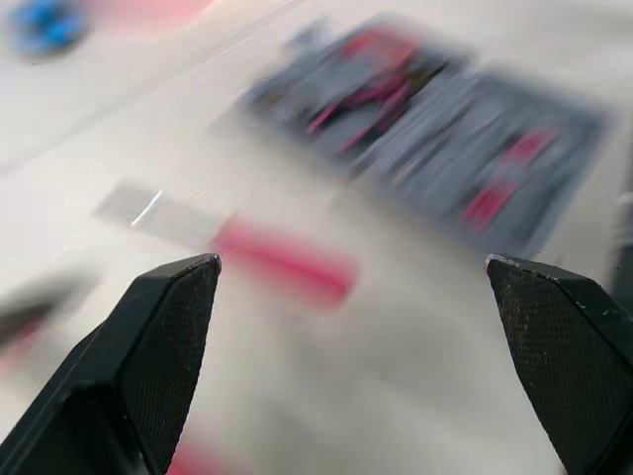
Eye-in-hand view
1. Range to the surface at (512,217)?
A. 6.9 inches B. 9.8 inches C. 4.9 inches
B
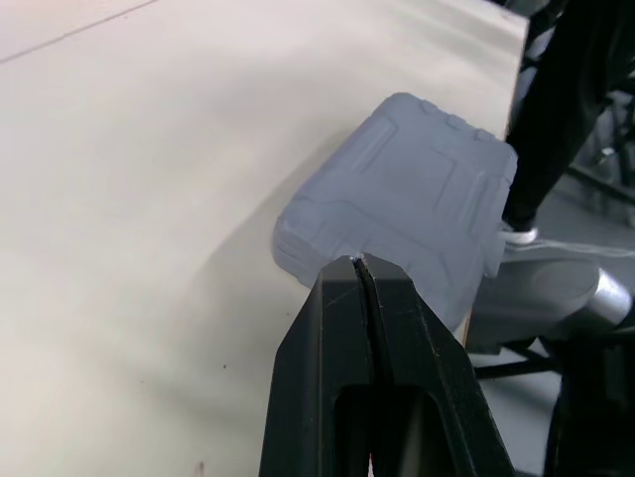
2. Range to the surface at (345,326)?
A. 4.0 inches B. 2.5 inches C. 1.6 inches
B
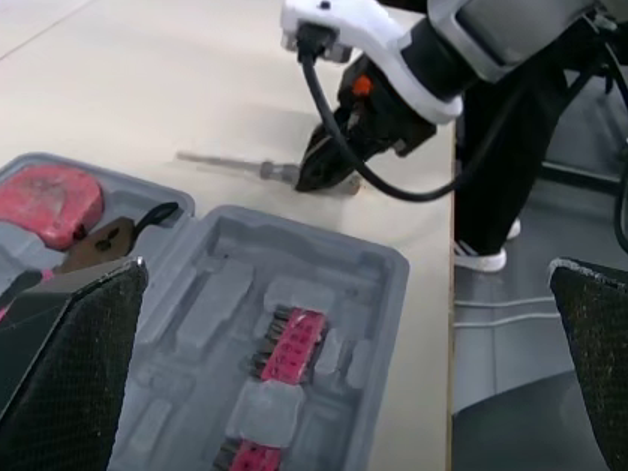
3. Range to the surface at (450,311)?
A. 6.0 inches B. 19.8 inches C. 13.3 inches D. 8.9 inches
C
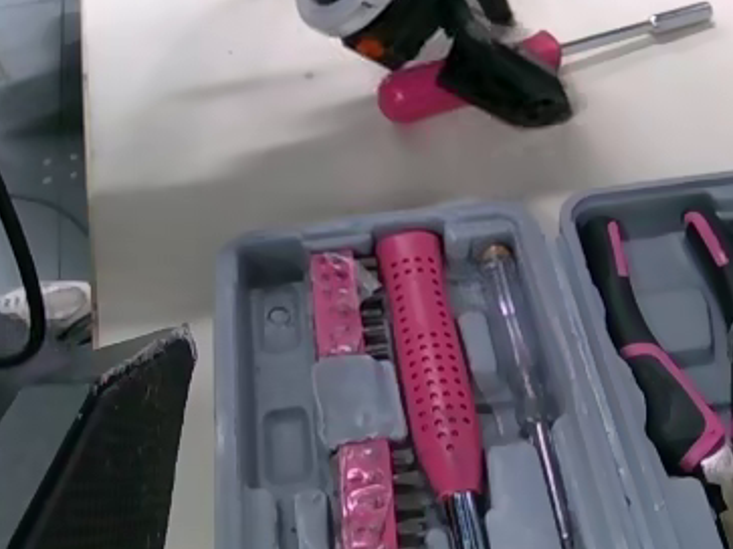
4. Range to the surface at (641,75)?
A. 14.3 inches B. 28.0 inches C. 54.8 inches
A
